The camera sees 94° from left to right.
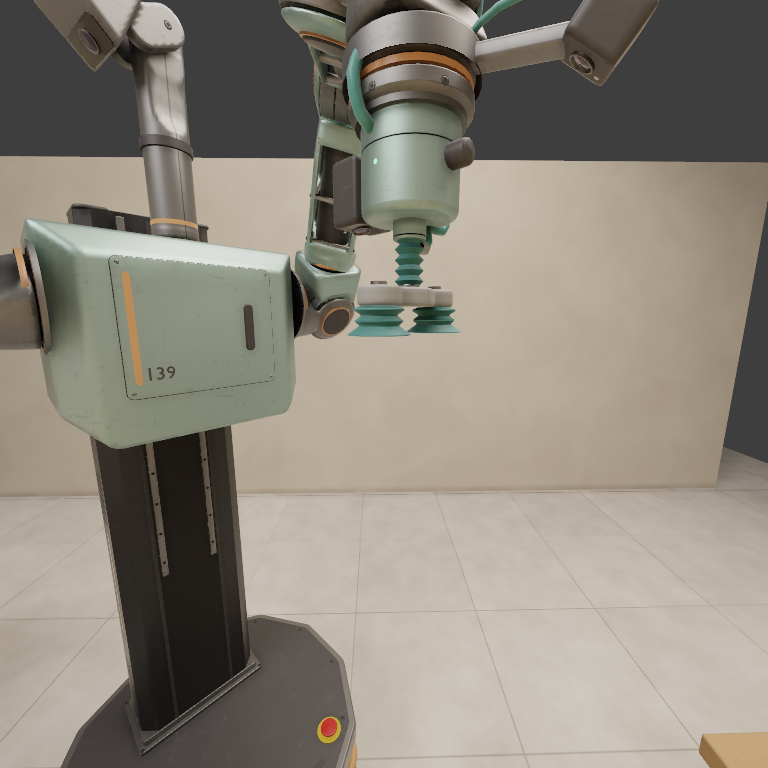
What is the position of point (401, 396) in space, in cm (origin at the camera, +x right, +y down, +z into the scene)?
(10.4, 7.5, 213.8)

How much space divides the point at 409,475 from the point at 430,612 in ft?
3.09

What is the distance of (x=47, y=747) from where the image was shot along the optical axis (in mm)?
918

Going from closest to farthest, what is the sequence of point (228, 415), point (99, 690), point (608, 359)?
point (228, 415) → point (99, 690) → point (608, 359)

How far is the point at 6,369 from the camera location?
6.741ft

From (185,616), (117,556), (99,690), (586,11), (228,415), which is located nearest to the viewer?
(586,11)

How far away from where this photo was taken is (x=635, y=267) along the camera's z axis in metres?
2.03

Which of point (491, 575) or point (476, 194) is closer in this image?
point (491, 575)

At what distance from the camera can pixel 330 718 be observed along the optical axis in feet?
2.44

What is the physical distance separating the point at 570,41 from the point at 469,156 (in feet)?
0.17

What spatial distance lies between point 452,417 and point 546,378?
603 millimetres

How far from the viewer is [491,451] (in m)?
2.22

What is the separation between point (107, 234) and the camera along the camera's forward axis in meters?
0.43

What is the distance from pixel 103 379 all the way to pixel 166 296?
12.4 cm

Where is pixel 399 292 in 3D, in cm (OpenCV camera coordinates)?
(0.8, -4.6, 18.0)

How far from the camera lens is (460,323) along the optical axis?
6.779ft

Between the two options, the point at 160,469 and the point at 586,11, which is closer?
the point at 586,11

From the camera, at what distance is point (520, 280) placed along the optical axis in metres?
2.03

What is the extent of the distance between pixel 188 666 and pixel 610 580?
1563 millimetres

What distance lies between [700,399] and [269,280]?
267.5cm

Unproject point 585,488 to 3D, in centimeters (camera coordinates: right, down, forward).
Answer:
(128.0, 66.4, 227.7)

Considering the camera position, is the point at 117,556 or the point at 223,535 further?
the point at 223,535

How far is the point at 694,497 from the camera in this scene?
2177 millimetres
